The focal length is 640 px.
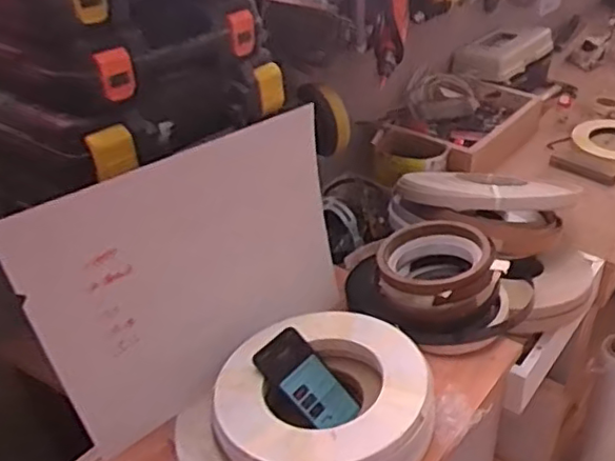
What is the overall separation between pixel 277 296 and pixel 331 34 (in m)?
0.56

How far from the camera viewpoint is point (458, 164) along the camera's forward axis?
1543 mm

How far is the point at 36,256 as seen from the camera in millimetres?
785

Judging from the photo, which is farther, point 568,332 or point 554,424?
point 554,424

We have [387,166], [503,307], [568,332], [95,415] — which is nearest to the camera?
[95,415]

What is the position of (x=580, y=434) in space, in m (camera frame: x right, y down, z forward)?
(0.793, 0.597, 1.709)

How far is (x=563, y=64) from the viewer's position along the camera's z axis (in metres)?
2.21

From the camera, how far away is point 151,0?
2.724ft

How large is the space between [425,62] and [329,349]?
111.9 centimetres

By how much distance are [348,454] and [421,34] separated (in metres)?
1.26

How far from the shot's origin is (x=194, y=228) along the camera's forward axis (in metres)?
0.87

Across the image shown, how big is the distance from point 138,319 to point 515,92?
4.386 ft

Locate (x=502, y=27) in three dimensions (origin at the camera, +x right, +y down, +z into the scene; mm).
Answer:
(627, -648, 2039)

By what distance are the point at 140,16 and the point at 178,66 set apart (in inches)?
3.30

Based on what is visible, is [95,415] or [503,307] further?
[503,307]

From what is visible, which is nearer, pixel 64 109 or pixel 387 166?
pixel 64 109

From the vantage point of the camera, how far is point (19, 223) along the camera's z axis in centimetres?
75.2

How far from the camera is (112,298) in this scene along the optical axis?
33.81 inches

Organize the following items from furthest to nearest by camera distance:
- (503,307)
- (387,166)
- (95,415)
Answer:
(387,166), (503,307), (95,415)

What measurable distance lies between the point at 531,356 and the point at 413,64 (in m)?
0.97

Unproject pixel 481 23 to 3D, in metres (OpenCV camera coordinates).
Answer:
(0.527, -0.619, 1.928)

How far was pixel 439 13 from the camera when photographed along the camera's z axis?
170.5 centimetres

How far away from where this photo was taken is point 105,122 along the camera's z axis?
33.34 inches
